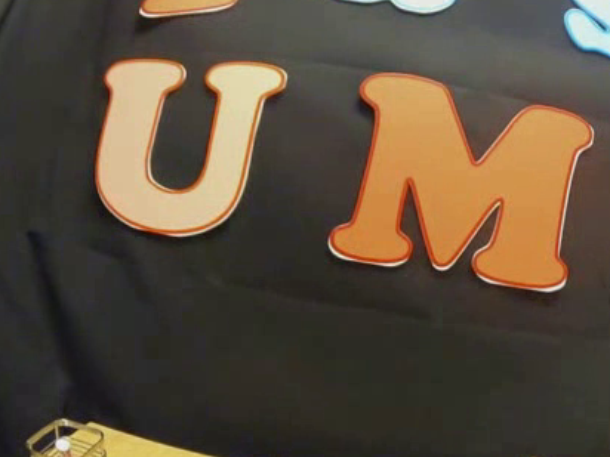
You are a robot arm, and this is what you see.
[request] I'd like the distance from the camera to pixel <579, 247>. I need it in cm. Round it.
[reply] 60cm
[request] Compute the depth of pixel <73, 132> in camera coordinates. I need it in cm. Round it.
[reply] 74cm
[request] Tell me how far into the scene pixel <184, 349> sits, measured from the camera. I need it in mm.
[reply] 719mm
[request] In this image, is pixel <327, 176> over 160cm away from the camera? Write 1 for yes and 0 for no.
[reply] 0
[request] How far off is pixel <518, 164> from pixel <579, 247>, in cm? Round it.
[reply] 17cm
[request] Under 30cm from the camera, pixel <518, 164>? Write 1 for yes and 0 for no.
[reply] 0
